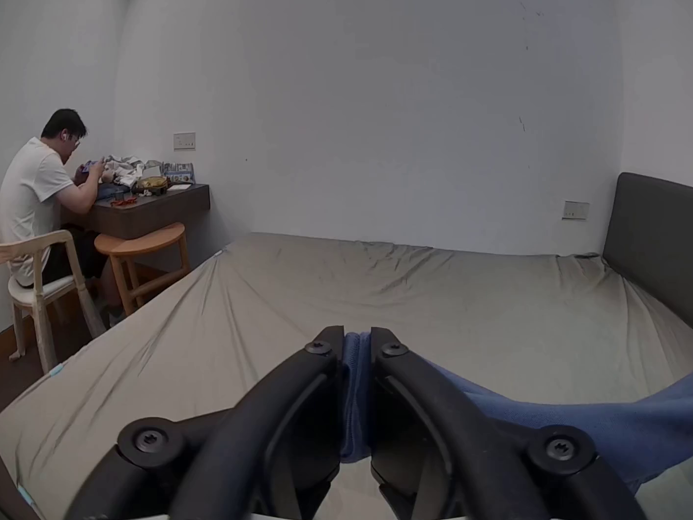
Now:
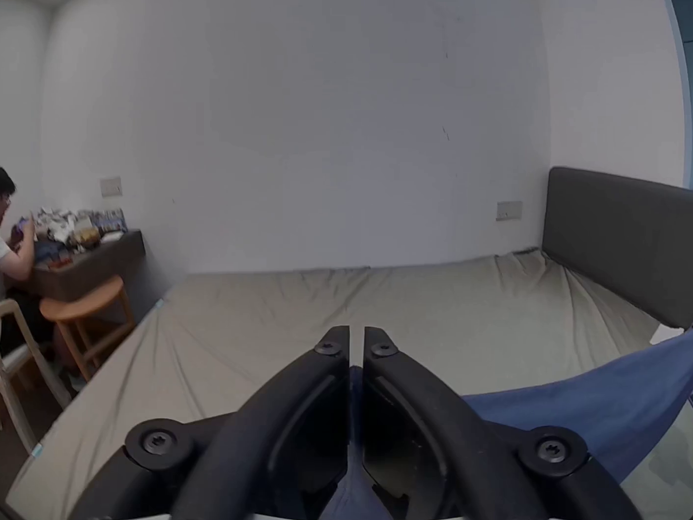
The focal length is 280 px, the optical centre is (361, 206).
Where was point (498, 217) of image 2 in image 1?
[564, 215]
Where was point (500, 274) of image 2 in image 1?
[560, 272]
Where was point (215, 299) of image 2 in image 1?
[275, 256]
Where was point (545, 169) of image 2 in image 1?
[614, 174]
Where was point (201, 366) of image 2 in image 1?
[253, 313]
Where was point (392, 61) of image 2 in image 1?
[474, 46]
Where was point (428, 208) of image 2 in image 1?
[497, 196]
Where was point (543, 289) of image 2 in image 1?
[600, 293]
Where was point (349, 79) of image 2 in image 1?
[431, 60]
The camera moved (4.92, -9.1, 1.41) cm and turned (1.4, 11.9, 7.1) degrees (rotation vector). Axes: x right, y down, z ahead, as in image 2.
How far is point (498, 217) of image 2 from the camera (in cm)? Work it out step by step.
Match in image 1: (564, 215)
Lens distortion: too large to triangulate
Estimated depth ≈ 139.8 cm
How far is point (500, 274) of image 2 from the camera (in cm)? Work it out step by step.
Match in image 1: (560, 272)
Lens distortion: too large to triangulate
Estimated depth ≈ 122.0 cm
